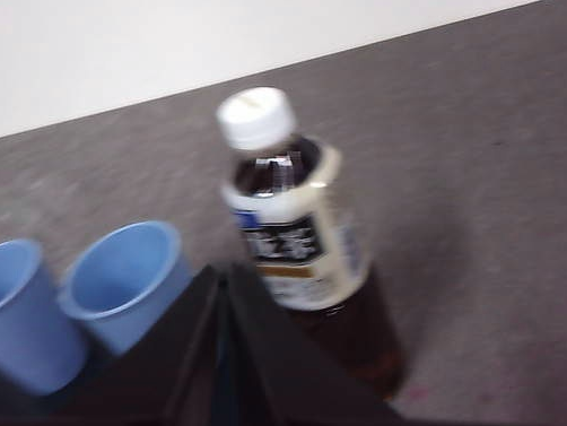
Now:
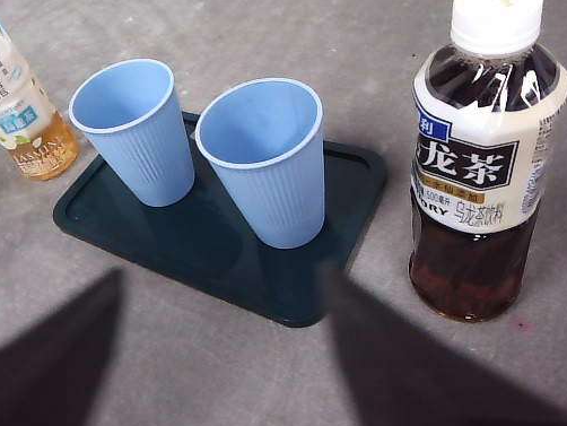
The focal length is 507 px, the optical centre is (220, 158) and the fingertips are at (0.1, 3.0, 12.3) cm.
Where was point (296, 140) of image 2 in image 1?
[160, 270]
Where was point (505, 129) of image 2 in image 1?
[298, 203]
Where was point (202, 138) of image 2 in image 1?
[75, 296]
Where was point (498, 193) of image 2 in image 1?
[323, 263]
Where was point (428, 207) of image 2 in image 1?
[279, 297]
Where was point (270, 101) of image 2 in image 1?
[131, 245]
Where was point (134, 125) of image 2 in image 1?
[7, 303]
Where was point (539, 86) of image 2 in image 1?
[306, 162]
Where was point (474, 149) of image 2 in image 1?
[284, 228]
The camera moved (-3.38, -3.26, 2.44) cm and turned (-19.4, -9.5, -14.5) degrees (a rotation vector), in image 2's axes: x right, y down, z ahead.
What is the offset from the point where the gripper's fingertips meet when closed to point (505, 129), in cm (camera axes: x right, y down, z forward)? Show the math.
Same point in image 1: (298, 203)
Lens distortion: small
Without the rotation = (298, 203) rotated by (19.4, 9.5, 14.5) degrees = (397, 59)
Disparity in x = 397 - 505 = -108 px
Pixels from centre = 397 - 220 = 177 px
Depth = (focal length * move right - pixels from centre * move ahead) / disparity = (507 * (-3.38) - 177 * 2.44) / (-108) = (-1713.66 - 431.88) / (-108) = -2145.54 / (-108) = 19.9 cm
Right of the camera = (x - centre x) * depth / focal length = (505 - 220) * 19.9 / 507 = 11.2 cm
Down from the camera = (y - centre y) * depth / focal length = (129 - 158) * 19.9 / 507 = -1.1 cm
Offset = (right, down, depth) - fingertips = (11.2, -1.1, 19.9) - (0.1, 3.0, 12.3) = (11.1, -4.1, 7.6) cm
Between the fingers? no
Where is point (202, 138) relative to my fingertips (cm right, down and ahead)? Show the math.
Same point in image 1: (75, 296)
Lens distortion: small
Without the rotation = (75, 296) rotated by (19.4, 9.5, 14.5) degrees = (158, 93)
Disparity in y = 93 - 138 = -45 px
Pixels from centre = 93 - 158 = -65 px
Depth = (focal length * move down - pixels from centre * move ahead) / disparity = (507 * (-3.26) - (-65) * 2.44) / (-45) = (-1652.82 - (-158.6)) / (-45) = -1494.22 / (-45) = 33.2 cm
Right of the camera = (x - centre x) * depth / focal length = (202 - 220) * 33.2 / 507 = -1.2 cm
Down from the camera = (y - centre y) * depth / focal length = (138 - 158) * 33.2 / 507 = -1.3 cm
Offset = (right, down, depth) - fingertips = (-1.2, -1.3, 33.2) - (0.1, 3.0, 12.3) = (-1.3, -4.3, 20.9) cm
Between the fingers? no
